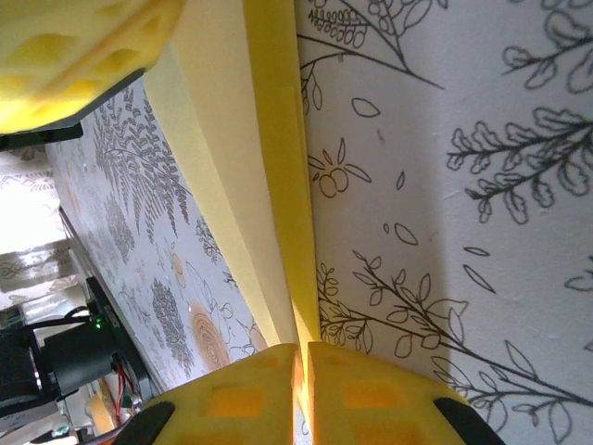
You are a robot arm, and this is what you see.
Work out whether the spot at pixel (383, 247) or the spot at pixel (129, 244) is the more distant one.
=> the spot at pixel (129, 244)
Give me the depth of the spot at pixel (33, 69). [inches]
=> 2.6 in
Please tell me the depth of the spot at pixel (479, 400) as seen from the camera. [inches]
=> 2.4 in
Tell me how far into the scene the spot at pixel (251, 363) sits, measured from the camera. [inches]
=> 3.1 in
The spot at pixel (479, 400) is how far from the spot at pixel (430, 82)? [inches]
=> 2.1 in
